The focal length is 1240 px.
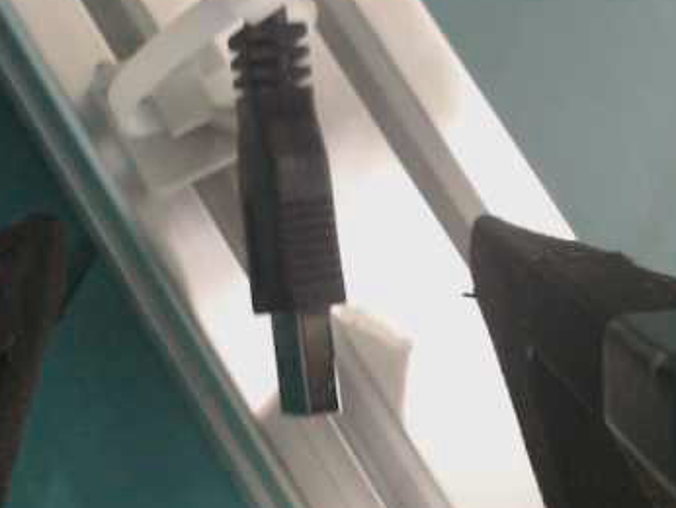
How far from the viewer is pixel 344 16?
189mm

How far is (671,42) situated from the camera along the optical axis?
0.772ft

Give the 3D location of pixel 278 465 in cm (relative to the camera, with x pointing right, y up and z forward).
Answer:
(-0.8, -2.8, 16.7)

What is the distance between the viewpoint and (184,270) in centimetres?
17.0

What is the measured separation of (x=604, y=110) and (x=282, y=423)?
0.314ft

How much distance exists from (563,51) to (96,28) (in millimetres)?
92

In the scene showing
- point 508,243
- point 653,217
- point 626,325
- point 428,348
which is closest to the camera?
point 626,325

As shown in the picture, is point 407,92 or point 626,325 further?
point 407,92

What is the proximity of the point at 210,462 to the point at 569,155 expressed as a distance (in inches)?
3.33

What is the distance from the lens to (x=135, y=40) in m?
0.18

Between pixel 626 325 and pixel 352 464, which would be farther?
pixel 352 464

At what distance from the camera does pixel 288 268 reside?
134 mm

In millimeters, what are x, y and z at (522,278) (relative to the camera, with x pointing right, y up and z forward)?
(21, -3, 146)

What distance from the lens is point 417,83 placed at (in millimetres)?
189

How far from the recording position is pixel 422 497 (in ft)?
0.56

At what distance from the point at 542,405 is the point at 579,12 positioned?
0.11 m

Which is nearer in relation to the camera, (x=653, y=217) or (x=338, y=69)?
(x=338, y=69)

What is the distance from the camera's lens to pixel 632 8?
0.23 m

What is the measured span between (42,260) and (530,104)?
103 mm

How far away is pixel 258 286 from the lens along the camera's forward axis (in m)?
0.14

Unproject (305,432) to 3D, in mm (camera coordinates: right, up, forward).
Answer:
(-4, -24, 169)

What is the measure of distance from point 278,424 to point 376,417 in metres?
0.01

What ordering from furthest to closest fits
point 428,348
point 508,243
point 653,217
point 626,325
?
point 653,217, point 428,348, point 508,243, point 626,325
